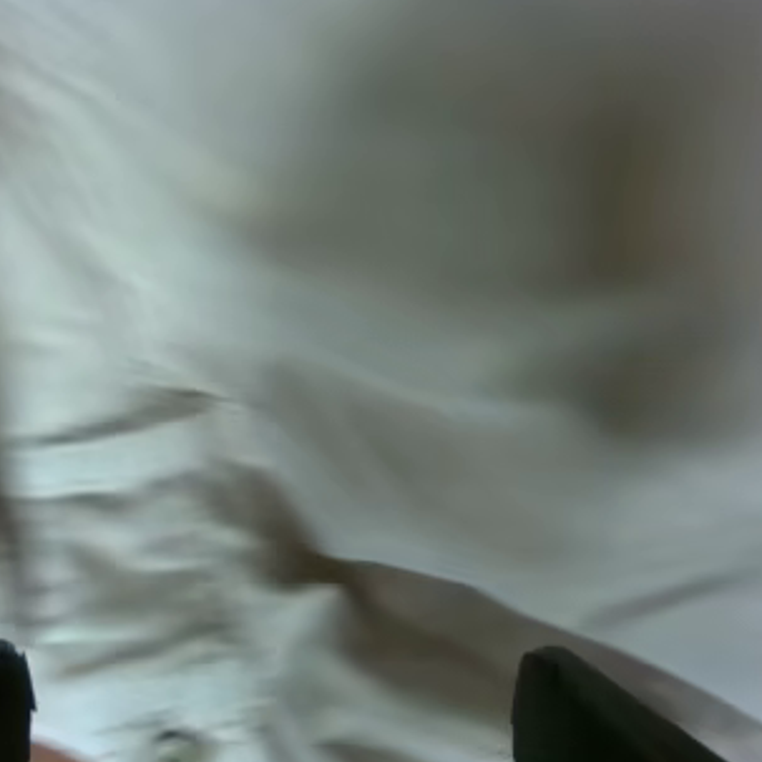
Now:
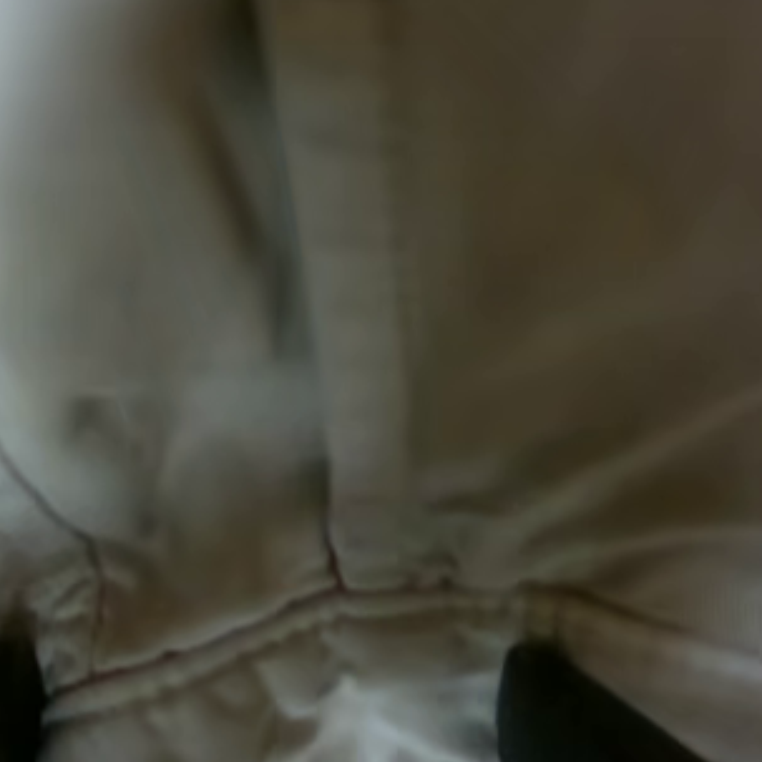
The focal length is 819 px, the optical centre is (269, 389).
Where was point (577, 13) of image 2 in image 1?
out of view
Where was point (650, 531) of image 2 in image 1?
out of view
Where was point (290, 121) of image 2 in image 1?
out of view
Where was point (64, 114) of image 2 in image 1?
out of view
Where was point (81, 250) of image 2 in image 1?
out of view
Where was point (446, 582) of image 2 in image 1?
out of view
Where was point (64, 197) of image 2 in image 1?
out of view
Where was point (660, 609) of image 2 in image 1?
out of view
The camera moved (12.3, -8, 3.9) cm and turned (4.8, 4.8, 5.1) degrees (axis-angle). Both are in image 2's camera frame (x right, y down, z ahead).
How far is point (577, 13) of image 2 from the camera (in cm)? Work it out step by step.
Same point in image 1: out of view, so can't triangulate
Depth ≈ 9.8 cm
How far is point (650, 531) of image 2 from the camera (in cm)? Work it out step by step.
Same point in image 1: out of view, so can't triangulate
Depth ≈ 11.0 cm
